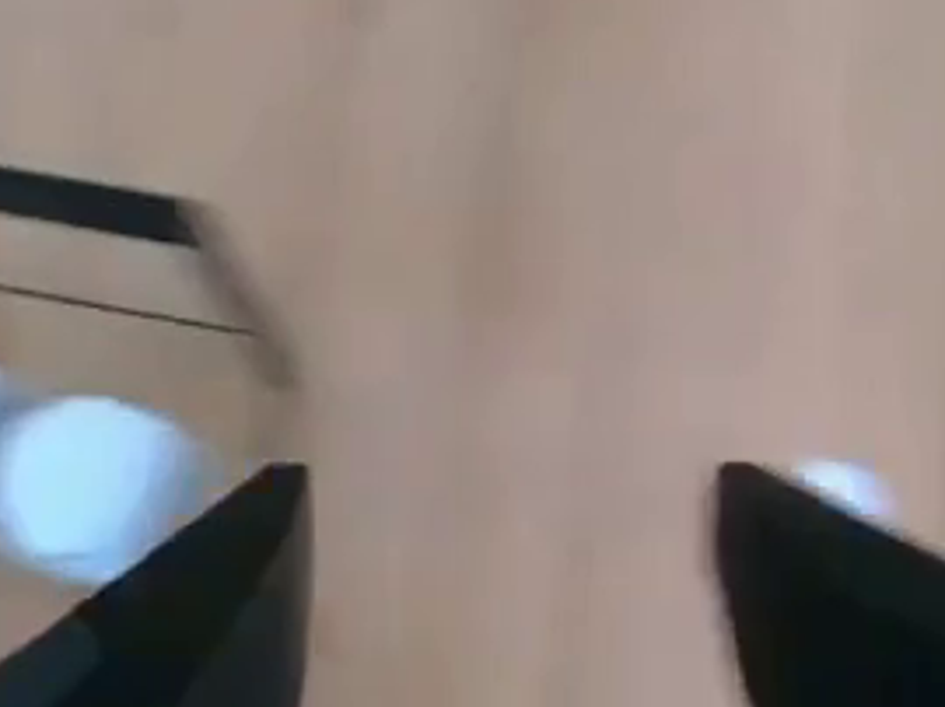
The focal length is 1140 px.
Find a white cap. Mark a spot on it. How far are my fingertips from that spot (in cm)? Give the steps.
Where the fingertips would meet: pixel (507, 523), depth ≈ 10.9 cm
White cap: pixel (92, 474), depth ≈ 29.7 cm
Forward = object depth − fingertip depth = 29.7 − 10.9 = 18.8 cm
Right of the fingertips ≈ -9.0 cm
Down from the fingertips ≈ 1.9 cm
Distance = √(forward² + right² + down²) = √(18.8² + (-9.0)² + 1.9²) = 20.9 cm
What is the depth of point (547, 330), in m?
0.433
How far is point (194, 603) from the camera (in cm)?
7.7
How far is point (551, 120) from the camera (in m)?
0.453
